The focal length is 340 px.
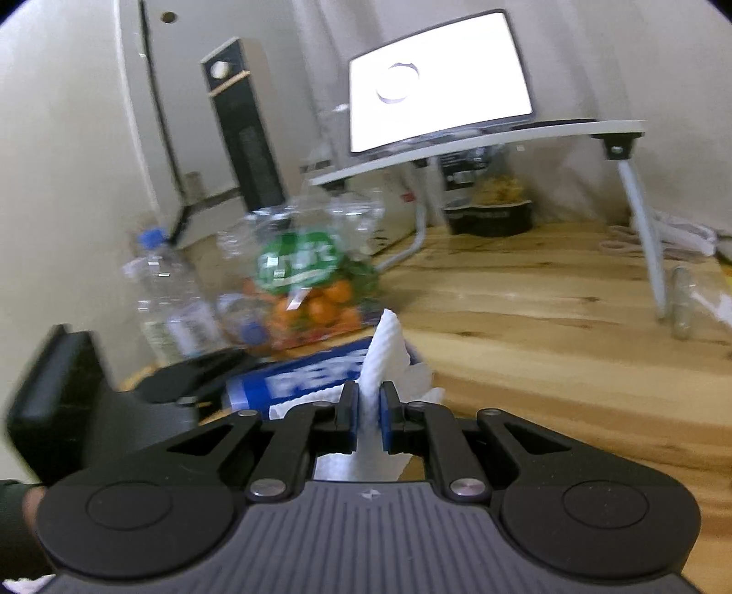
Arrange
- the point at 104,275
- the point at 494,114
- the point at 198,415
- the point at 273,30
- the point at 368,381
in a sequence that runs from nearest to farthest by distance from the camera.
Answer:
the point at 368,381, the point at 198,415, the point at 494,114, the point at 104,275, the point at 273,30

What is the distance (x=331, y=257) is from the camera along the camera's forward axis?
0.412m

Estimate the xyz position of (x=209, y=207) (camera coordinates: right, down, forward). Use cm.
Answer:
(-35.2, -22.9, 67.0)

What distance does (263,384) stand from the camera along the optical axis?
181 millimetres

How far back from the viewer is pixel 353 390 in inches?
4.55

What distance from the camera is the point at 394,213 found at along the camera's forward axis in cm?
79.5

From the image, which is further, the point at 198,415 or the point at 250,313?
the point at 250,313

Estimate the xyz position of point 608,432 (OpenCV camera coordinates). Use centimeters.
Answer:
(17.2, 8.7, 18.7)

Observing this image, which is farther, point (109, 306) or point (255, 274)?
point (109, 306)

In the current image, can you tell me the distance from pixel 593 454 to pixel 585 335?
288mm

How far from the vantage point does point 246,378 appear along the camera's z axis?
0.186 m

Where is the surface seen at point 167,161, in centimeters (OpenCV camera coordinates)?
(-43.2, -32.2, 58.7)

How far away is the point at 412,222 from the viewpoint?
32.74 inches

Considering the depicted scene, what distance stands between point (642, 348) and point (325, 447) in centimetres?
31.3

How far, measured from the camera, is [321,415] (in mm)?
92

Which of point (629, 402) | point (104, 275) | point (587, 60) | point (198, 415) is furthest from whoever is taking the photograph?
point (104, 275)

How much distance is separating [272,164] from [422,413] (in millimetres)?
587

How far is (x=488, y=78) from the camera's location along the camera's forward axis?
0.290 meters

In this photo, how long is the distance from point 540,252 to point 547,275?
3.82 inches

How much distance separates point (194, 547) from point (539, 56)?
72.4cm

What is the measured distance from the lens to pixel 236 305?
20.21 inches

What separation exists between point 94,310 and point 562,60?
1.008 m

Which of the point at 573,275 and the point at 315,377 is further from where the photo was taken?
the point at 573,275
